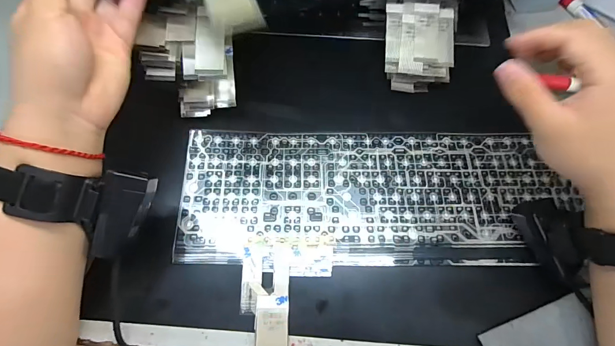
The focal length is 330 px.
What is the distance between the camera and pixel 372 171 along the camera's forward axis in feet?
1.132

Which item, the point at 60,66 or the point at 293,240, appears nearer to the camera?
the point at 60,66

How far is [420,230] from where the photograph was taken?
32.1 centimetres

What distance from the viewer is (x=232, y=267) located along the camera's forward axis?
0.304m

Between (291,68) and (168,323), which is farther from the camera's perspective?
(291,68)

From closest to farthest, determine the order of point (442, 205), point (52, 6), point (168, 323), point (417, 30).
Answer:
1. point (52, 6)
2. point (168, 323)
3. point (442, 205)
4. point (417, 30)

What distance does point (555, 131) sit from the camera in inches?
9.77

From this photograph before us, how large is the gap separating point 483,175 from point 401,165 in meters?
0.086

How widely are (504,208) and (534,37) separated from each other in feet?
0.526

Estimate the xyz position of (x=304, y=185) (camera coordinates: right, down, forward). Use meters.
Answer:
(-0.003, 0.013, 0.337)

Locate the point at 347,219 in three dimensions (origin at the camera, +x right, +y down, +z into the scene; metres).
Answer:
(0.039, 0.045, 0.323)

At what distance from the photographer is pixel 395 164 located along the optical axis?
34.9 centimetres

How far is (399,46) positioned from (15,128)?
0.349 m

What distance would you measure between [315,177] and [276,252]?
8.4 centimetres

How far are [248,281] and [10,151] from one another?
200mm

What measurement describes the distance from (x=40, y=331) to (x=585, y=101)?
429 mm

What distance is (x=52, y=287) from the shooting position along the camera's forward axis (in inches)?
10.02

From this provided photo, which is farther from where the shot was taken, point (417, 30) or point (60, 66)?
point (417, 30)

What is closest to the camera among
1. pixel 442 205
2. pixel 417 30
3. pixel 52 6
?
pixel 52 6

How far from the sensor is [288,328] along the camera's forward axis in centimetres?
28.6

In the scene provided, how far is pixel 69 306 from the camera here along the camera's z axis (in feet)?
0.879

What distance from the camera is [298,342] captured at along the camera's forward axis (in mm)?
286

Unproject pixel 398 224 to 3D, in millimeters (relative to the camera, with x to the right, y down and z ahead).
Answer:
(88, 50, 323)
